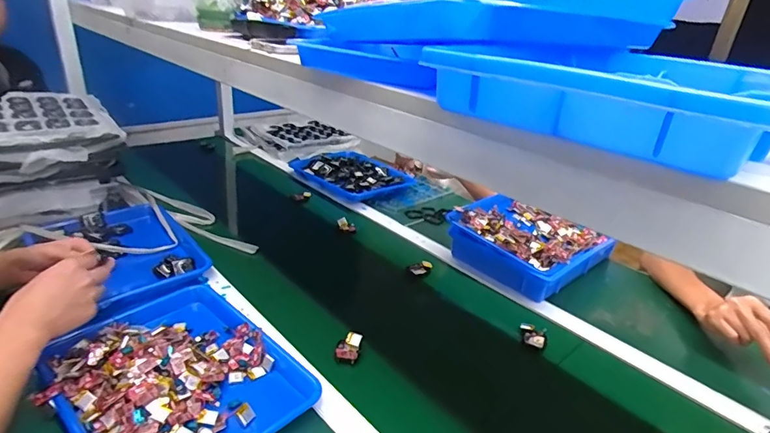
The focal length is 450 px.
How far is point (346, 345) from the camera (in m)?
0.672
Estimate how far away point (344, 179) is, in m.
1.317
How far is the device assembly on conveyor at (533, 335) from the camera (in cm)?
74.8
